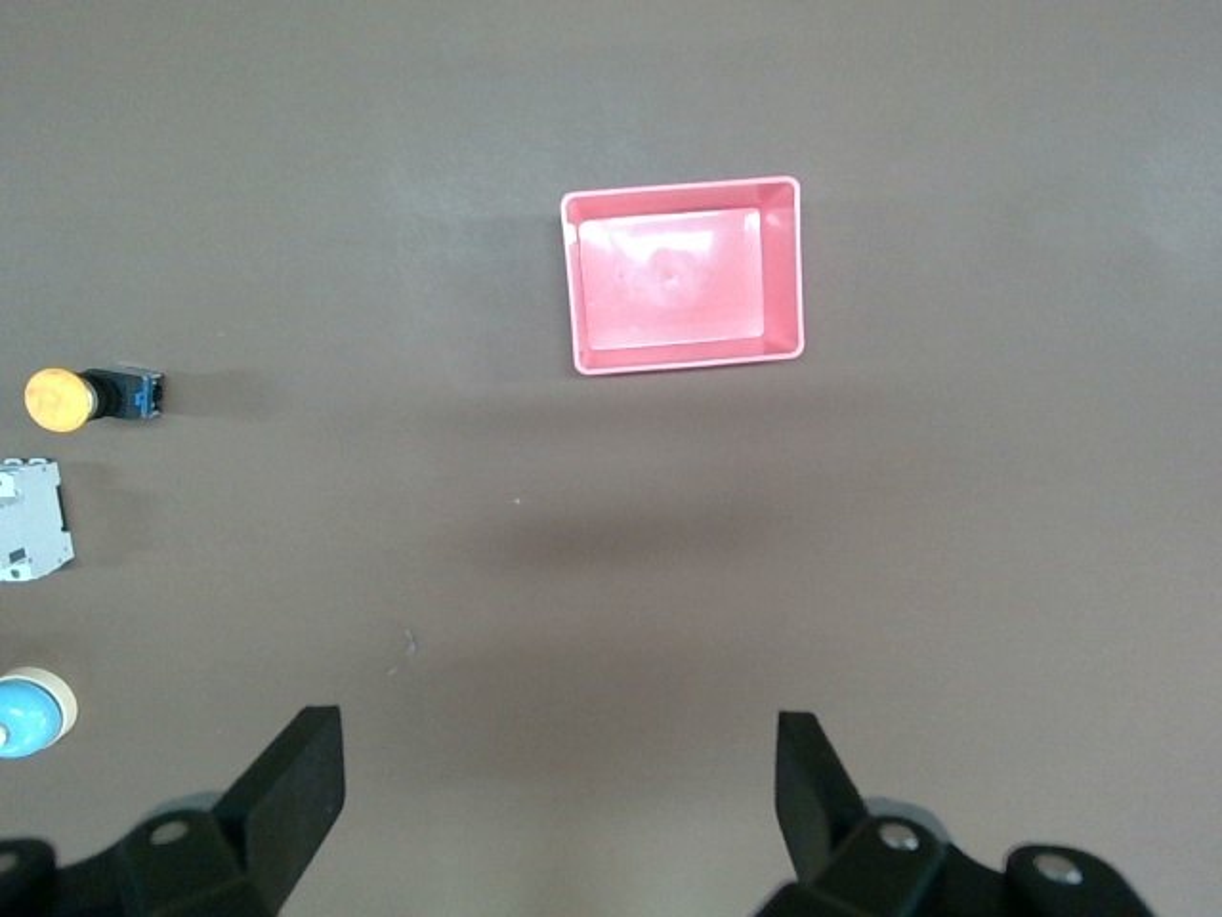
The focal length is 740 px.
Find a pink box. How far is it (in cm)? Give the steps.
Location: (684, 272)
Opposite edges: (570, 284), (801, 267)
Apparent span = sqrt((801 - 570)^2 + (284 - 267)^2) = 232 px
Real span: about 15.2 cm
Depth = focal length * real span / apparent span = 740 * 15.2 / 232 = 48.5 cm
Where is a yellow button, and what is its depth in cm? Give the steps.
Location: (62, 402)
Opposite edges: (25, 401), (94, 401)
Apparent span = 94 - 25 = 69 px
Real span: about 4.0 cm
Depth = focal length * real span / apparent span = 740 * 4.0 / 69 = 42.9 cm
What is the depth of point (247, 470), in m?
0.534
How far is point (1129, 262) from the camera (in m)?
0.530
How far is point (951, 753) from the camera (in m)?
0.609
